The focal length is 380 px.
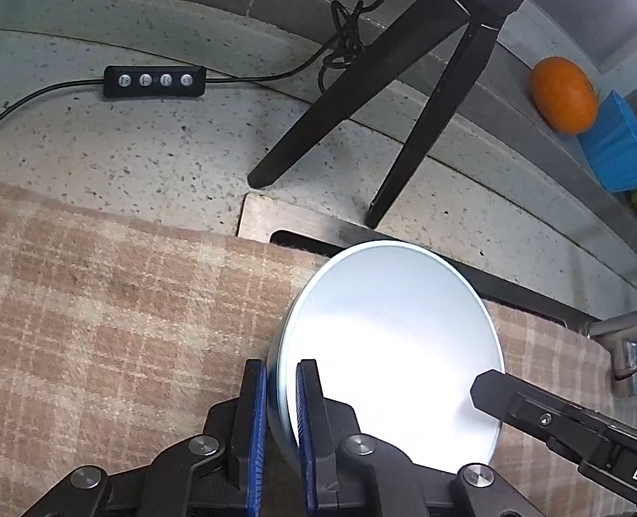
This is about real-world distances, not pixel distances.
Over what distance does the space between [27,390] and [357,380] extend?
14.1cm

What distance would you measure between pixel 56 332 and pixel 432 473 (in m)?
0.149

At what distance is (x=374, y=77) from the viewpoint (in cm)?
16.4

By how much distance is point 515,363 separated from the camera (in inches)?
9.79

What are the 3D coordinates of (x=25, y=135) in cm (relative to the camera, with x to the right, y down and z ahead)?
(-17.9, -8.0, 17.8)

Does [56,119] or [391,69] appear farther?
[56,119]

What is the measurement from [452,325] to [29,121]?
0.892 feet

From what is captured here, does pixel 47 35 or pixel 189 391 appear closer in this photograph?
pixel 189 391

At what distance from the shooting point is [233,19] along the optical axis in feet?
0.721

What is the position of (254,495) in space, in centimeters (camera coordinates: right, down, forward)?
(-1.2, 4.8, 6.7)

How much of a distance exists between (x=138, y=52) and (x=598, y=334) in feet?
1.685

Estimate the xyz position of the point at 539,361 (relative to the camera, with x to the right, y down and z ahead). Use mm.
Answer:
(179, 80, 262)

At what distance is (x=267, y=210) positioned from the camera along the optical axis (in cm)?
23.4

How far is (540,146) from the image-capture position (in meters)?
0.305

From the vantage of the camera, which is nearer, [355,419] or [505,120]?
[355,419]

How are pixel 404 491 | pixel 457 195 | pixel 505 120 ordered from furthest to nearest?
1. pixel 457 195
2. pixel 505 120
3. pixel 404 491

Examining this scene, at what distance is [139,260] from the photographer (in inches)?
6.27

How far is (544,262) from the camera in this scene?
367 mm

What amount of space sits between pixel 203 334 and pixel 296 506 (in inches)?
3.63

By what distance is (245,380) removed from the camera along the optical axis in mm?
106

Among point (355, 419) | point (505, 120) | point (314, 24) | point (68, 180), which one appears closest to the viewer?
point (355, 419)

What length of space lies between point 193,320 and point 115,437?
0.063m

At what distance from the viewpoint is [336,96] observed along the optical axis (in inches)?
6.97
